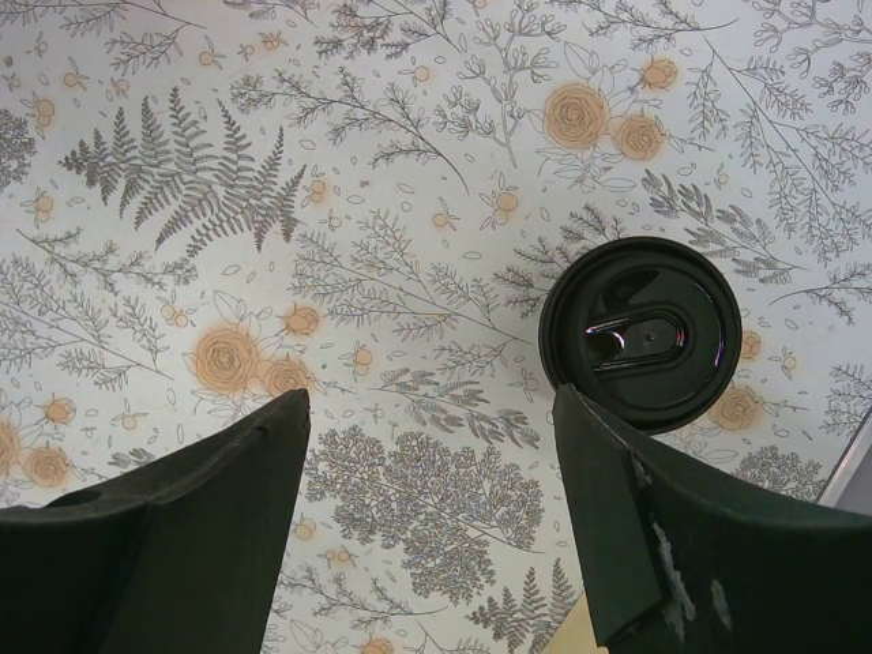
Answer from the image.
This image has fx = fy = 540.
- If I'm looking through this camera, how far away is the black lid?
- The black lid appears at a camera distance of 9.0 in.
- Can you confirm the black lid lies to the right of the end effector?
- yes
